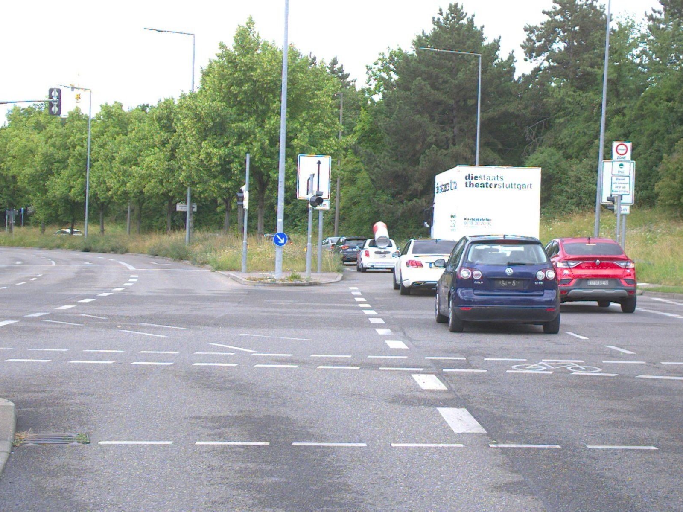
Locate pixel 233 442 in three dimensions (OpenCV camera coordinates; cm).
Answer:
(-77, 132, 1046)

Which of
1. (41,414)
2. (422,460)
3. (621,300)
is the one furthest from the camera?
(621,300)

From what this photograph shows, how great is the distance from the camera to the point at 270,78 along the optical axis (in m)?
61.8

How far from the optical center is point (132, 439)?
10.6m

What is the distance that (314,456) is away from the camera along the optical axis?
9734 millimetres

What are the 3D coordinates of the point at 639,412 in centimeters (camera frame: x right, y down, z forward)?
(254, 133, 1250)

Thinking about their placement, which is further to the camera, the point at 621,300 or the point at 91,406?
the point at 621,300

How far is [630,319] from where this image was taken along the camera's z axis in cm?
2774

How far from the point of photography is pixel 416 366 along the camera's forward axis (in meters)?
16.6

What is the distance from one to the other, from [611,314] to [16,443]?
20.8 meters

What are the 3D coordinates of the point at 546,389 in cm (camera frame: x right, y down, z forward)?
(198, 129, 1420)

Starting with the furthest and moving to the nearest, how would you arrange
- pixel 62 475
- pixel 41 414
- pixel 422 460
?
1. pixel 41 414
2. pixel 422 460
3. pixel 62 475

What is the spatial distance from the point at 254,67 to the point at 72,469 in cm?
5404

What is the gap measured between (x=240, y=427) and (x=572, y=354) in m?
8.53

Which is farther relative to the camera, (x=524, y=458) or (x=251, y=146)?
(x=251, y=146)

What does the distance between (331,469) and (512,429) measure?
2264mm

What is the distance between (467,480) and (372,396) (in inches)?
172

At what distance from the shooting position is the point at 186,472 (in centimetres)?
916

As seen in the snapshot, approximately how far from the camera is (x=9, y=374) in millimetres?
14854

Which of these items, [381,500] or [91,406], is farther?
[91,406]

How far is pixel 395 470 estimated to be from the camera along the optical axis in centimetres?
928

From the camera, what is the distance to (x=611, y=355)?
62.0 ft

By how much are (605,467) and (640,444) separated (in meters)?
1.16
